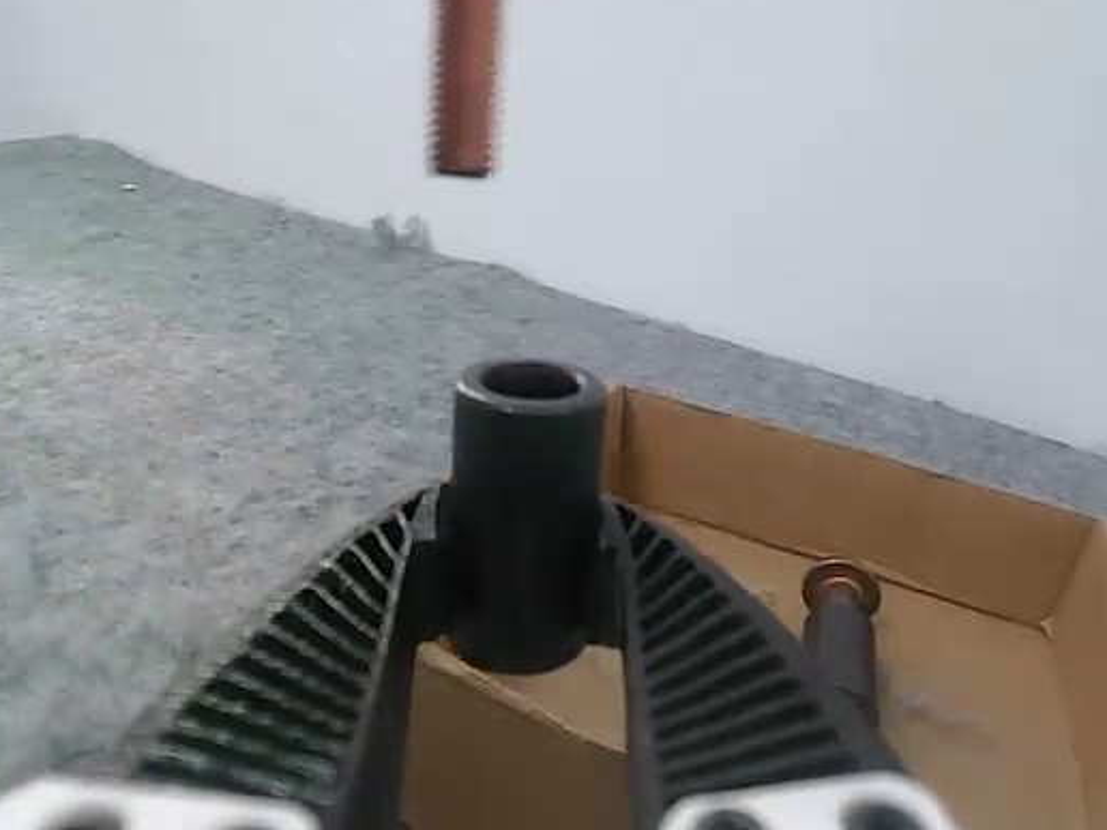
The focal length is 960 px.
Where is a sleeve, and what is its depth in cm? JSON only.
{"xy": [524, 500], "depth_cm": 11.2}
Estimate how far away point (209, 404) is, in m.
0.340
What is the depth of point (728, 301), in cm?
44.0
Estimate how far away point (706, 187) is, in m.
0.429
